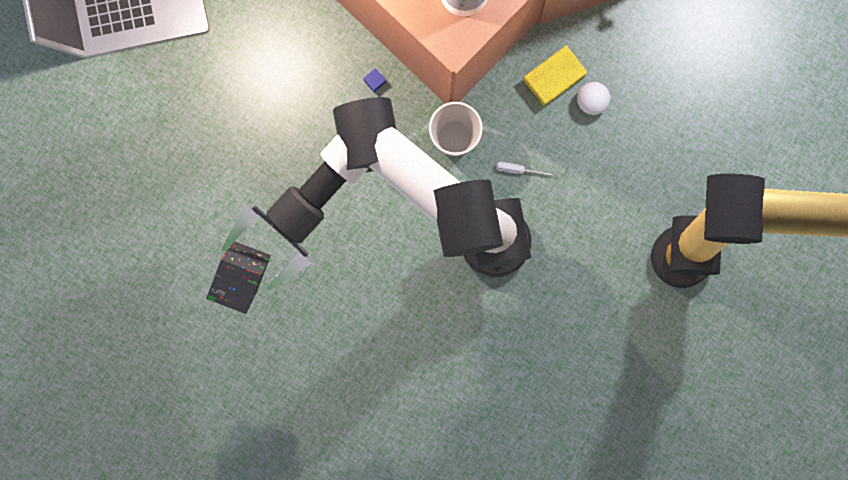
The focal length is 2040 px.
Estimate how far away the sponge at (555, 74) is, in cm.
352.4
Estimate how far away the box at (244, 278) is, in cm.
312.8
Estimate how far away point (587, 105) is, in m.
3.494
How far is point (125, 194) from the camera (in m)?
3.524
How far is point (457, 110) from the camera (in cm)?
347.1
